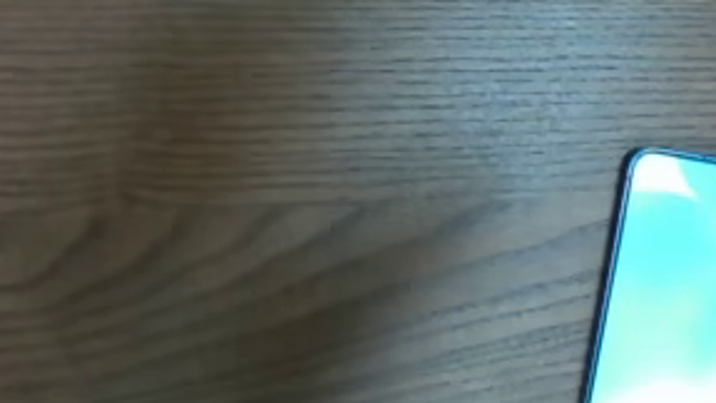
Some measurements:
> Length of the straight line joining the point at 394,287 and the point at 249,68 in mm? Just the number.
96
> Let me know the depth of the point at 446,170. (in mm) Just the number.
302
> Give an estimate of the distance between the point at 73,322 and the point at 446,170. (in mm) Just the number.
146
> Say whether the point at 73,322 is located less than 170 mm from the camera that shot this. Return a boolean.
False
